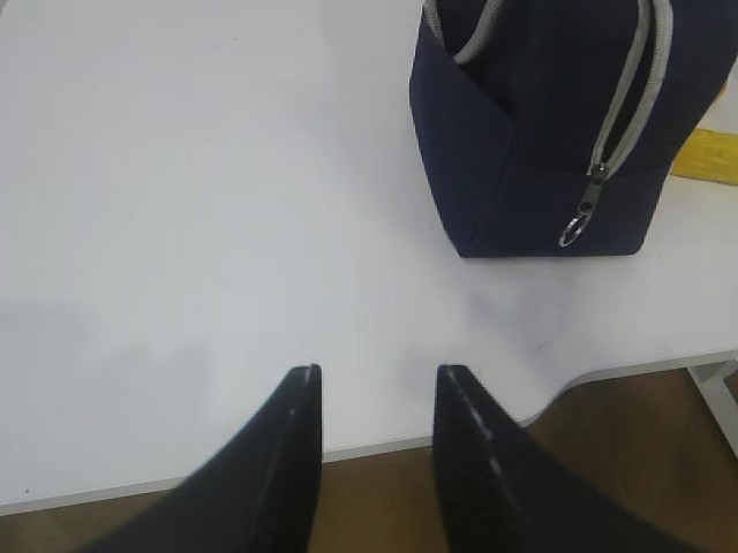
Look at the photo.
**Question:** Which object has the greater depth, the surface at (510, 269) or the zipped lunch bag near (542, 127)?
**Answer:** surface at (510, 269)

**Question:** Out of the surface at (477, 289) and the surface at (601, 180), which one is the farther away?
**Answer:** surface at (477, 289)

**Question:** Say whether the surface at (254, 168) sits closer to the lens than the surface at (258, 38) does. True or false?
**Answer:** True.

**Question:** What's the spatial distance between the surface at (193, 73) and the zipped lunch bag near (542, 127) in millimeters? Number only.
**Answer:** 371

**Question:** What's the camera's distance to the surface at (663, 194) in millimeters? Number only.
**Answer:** 477

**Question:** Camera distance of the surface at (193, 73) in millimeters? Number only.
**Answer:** 550

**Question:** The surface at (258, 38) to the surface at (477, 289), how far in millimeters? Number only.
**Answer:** 364

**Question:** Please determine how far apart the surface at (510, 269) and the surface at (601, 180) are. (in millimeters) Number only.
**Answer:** 106

